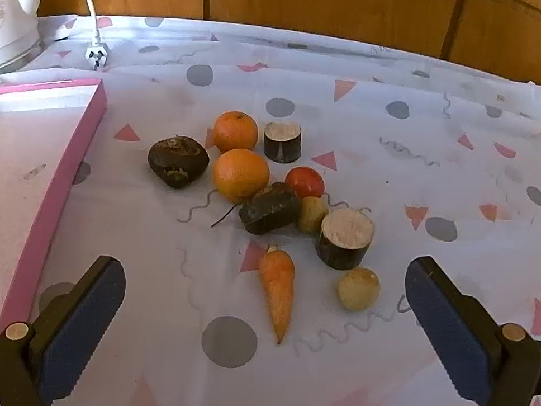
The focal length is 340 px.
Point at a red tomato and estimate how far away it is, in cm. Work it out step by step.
Position in the image: (304, 180)
Edges: (293, 169), (320, 196)
Span in the image = √((320 - 293)² + (196 - 169)²) = 38 px
Real span ≈ 2.9 cm
Distance from the camera = focal length · real span / span in the image = 340 · 2.9 / 38 = 25.9 cm
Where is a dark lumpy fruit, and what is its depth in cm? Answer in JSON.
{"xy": [177, 160], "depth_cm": 25.4}
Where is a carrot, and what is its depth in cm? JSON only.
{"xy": [276, 267], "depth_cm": 19.6}
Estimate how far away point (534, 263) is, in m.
0.218
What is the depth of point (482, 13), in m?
0.436
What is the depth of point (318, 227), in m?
0.227
